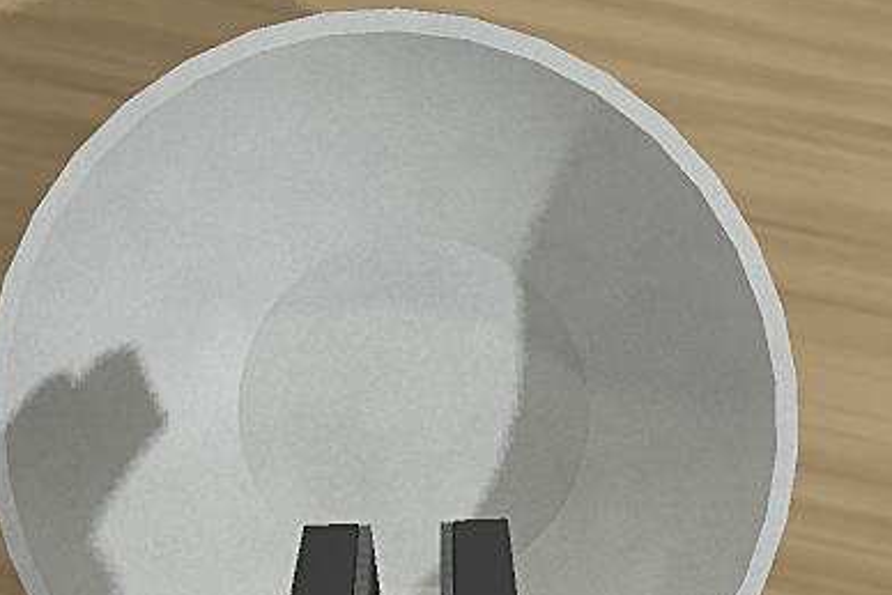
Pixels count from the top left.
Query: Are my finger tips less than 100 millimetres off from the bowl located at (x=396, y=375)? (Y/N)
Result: Y
